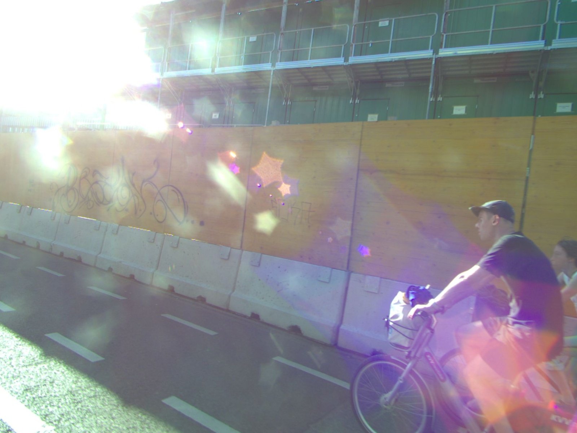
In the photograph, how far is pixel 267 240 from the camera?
576cm

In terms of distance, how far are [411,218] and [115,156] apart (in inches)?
263

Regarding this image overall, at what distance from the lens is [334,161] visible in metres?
5.11

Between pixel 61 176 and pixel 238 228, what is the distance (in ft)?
19.8

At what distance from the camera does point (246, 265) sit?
5.93 metres

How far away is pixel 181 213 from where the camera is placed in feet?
22.7

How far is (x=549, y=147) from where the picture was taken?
3.71m

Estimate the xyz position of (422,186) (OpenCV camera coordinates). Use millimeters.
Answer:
(1700, -362, 4441)

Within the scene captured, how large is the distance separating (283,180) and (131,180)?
401 centimetres

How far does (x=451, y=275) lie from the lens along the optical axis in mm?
4214

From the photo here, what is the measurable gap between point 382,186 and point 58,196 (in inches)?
337

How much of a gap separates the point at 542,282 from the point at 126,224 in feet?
25.3

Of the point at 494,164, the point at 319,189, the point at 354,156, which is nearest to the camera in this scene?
the point at 494,164

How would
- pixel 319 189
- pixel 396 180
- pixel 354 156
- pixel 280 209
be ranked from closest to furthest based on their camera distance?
pixel 396 180 → pixel 354 156 → pixel 319 189 → pixel 280 209

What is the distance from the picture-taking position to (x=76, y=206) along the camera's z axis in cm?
890

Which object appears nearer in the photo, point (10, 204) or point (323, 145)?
point (323, 145)

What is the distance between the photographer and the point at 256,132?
19.7 ft

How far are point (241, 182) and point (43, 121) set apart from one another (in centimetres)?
6280

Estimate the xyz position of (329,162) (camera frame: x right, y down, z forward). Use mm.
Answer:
(600, -757, 5147)

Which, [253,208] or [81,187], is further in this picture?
[81,187]

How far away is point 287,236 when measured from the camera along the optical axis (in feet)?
18.1

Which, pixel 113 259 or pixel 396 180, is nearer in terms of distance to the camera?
pixel 396 180

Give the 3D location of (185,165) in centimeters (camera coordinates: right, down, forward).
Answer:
(-196, -94, 691)
